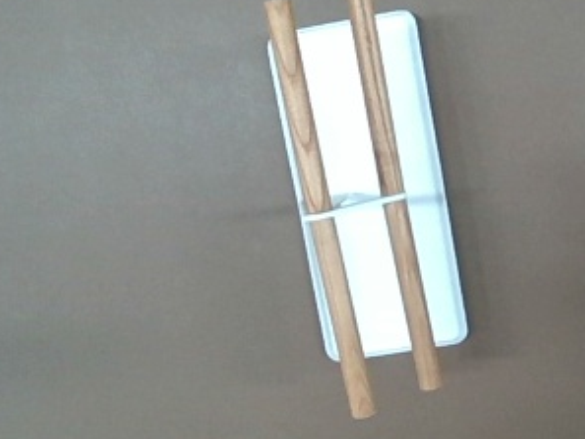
point [465, 223] depth:
21.3in.
point [28, 345] camera range:
24.6in.
depth at point [314, 286]:
22.5in.
line length point [465, 223] to point [28, 345]:
13.6in.
estimated depth of point [211, 373]:
23.5in.
depth of point [71, 79]:
23.3in.
